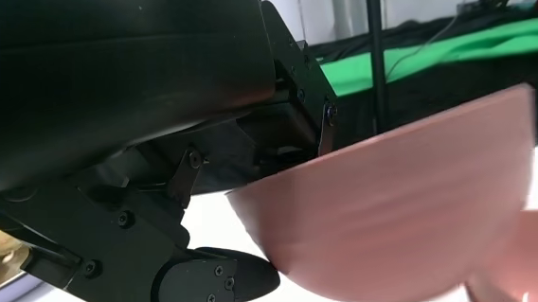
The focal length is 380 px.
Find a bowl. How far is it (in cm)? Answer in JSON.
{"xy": [379, 223], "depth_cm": 10.0}
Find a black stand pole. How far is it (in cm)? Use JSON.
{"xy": [379, 102], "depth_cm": 74.5}
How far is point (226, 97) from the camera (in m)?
0.08
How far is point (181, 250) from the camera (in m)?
0.10
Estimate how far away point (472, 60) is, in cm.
69.4
